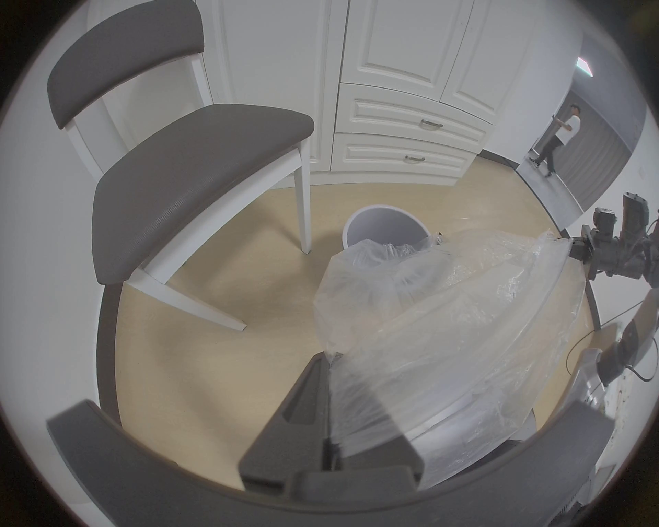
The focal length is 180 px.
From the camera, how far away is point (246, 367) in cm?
44.5

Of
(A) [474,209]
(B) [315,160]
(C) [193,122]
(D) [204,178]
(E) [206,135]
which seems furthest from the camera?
(A) [474,209]

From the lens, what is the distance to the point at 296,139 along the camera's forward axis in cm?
23.7

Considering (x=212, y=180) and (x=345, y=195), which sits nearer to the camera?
(x=212, y=180)

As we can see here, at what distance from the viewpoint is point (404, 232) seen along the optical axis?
46.4 centimetres

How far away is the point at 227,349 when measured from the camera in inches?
18.16

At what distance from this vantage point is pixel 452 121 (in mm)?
527

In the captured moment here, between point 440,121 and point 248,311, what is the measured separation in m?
1.02

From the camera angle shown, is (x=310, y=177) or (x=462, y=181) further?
(x=462, y=181)

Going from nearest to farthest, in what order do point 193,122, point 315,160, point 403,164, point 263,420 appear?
point 193,122 < point 263,420 < point 315,160 < point 403,164

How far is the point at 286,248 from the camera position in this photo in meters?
0.63

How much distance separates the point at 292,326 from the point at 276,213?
44.9 centimetres

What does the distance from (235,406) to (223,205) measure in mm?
534

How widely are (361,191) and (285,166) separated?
1.929 ft

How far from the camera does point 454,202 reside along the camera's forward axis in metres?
0.85

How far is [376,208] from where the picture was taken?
1.400ft

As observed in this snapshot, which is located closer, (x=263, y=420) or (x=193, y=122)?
(x=193, y=122)

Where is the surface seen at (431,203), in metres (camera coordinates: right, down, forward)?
(0.524, -0.314, 0.814)

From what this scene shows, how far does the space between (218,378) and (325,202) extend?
759mm

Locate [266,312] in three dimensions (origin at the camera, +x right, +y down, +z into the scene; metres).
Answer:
(-0.195, 0.147, 0.524)

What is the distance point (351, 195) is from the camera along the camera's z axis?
78.3cm

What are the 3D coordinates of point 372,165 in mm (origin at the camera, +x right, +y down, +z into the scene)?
(195, -447, 732)

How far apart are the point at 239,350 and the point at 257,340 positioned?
2.58 inches
